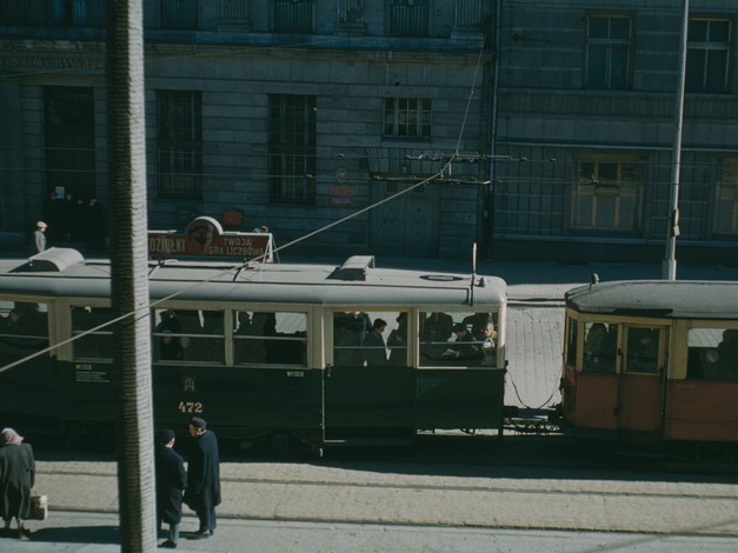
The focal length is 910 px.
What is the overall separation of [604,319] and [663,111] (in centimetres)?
1314

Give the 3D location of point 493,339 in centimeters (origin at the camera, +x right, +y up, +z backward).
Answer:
(158, -79, -1148)

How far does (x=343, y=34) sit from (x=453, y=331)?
12.9 metres

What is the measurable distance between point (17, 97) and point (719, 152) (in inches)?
695

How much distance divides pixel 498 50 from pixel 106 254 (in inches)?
427

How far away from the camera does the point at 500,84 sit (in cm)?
2330

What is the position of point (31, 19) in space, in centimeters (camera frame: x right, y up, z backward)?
(-816, 621, -2226)

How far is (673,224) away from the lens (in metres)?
16.4

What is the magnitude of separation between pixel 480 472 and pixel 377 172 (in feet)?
42.3

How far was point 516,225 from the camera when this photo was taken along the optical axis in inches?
940

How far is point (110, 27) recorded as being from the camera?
5954 mm

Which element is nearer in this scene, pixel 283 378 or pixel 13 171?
pixel 283 378

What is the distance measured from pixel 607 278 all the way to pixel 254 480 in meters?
13.3

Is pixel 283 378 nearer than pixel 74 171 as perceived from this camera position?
Yes

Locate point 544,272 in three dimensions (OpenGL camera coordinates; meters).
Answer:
(4.37, 0.10, -22.64)

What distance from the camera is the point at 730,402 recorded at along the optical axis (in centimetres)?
1098

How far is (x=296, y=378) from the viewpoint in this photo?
11.3 meters

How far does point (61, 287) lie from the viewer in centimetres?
1143

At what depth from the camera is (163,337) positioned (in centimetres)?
1136

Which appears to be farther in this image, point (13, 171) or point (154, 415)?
point (13, 171)

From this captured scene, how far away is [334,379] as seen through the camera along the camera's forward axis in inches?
449
